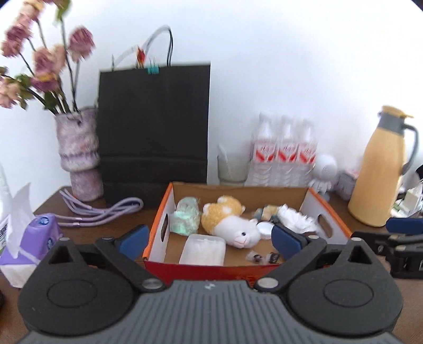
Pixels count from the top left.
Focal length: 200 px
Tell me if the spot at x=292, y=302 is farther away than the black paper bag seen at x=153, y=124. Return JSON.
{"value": false}
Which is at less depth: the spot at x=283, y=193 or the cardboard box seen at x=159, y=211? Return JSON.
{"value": "cardboard box seen at x=159, y=211"}
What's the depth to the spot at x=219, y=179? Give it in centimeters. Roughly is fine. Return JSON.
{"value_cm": 50}
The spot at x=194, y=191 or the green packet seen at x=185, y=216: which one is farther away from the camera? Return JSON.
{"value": "spot at x=194, y=191"}
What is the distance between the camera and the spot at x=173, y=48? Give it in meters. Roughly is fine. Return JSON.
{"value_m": 0.41}
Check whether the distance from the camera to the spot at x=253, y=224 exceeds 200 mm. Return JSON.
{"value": true}
